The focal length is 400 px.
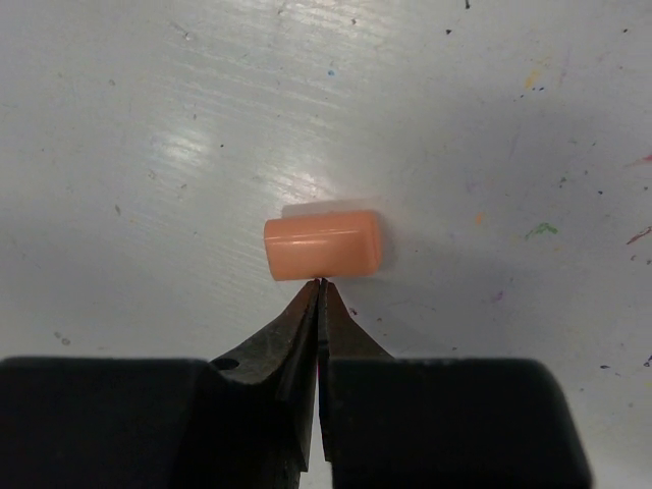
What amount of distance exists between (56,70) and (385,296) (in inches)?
6.11

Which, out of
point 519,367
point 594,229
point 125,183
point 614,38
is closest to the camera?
point 519,367

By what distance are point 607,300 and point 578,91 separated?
0.076m

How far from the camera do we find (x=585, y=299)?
148 millimetres

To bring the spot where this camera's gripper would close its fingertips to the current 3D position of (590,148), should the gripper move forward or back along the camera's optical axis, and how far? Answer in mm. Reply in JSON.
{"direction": "back", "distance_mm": 19}

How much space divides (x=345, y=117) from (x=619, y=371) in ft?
0.474

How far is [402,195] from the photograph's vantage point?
0.480 feet

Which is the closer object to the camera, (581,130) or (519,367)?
(519,367)

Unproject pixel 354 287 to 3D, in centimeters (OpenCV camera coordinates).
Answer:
(0.8, 1.8, 16.3)

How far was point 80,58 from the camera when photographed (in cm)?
14.9

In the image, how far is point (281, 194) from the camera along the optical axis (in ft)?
0.506

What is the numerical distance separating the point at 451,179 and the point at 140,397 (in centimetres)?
12.8

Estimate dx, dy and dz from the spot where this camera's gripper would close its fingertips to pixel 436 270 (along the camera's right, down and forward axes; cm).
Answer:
(4.5, -0.8, 0.5)

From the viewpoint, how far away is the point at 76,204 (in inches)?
6.76

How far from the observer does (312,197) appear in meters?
0.153

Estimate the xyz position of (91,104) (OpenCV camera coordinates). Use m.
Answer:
(-0.095, -0.054, 0.155)

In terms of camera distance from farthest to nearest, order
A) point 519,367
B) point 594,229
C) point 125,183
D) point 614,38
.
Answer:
point 125,183
point 594,229
point 614,38
point 519,367

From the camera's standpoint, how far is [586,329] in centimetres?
15.2

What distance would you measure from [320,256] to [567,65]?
0.331 ft

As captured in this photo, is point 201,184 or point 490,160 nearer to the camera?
point 490,160

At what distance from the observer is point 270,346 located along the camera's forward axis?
0.285 feet

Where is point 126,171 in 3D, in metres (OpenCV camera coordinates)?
(-0.084, -0.029, 0.162)

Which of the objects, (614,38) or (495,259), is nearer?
(614,38)

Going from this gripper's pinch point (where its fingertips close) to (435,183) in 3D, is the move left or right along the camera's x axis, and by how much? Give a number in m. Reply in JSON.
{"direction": "right", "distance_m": 0.042}

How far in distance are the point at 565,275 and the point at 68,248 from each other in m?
0.209

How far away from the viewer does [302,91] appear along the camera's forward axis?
0.458ft

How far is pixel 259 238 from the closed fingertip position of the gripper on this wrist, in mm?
35
